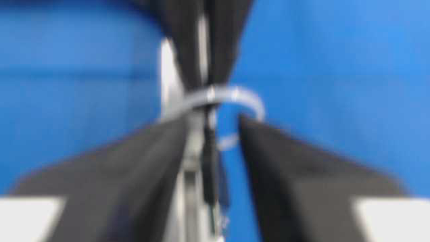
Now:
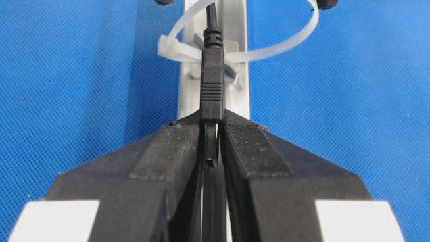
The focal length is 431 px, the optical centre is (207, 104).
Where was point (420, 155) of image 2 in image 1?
hidden
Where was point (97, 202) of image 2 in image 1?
on the gripper
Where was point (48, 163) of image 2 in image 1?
out of view
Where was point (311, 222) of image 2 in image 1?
on the gripper
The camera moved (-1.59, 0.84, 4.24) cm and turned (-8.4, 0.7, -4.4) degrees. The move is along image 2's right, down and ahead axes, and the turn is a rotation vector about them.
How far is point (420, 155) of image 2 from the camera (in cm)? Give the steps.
Same point in image 1: hidden, so can't triangulate
Estimated depth ≈ 20.6 cm
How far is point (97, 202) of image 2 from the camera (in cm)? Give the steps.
Same point in image 1: it moves with the camera, so can't triangulate
Estimated depth ≈ 6.8 cm
